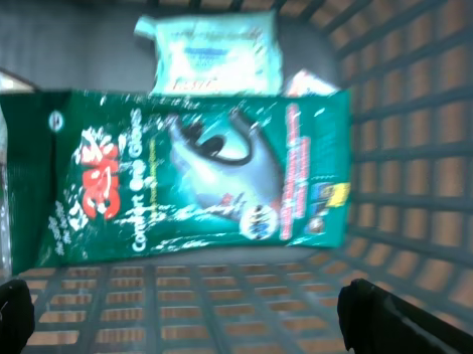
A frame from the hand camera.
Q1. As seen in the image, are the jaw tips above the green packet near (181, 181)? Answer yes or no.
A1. No

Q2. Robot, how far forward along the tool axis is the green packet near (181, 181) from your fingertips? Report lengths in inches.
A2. ~6.7 in

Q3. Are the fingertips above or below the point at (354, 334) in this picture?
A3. Above

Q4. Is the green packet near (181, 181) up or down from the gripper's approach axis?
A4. Down

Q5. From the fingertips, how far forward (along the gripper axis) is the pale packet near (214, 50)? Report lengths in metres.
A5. ~0.226 m

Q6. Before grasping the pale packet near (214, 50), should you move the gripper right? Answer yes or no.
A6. Yes

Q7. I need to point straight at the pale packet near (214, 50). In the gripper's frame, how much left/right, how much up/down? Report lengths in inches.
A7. 0.8 in to the right, 2.0 in up

